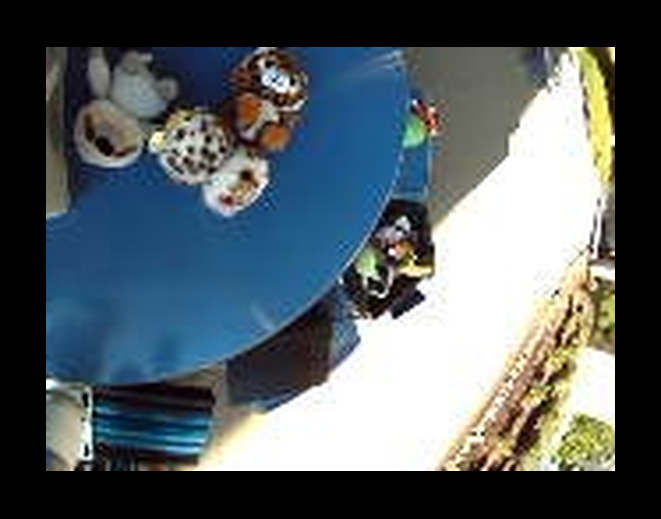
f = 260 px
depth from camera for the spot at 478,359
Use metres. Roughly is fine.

2.8m

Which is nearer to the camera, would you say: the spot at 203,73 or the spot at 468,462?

the spot at 203,73

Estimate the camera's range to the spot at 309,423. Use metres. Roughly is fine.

1.5m

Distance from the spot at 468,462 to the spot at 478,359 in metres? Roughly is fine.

2.6m

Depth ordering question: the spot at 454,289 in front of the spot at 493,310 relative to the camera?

yes

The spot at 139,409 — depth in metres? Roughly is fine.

0.4m

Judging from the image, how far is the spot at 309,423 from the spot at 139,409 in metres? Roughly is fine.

1.4m

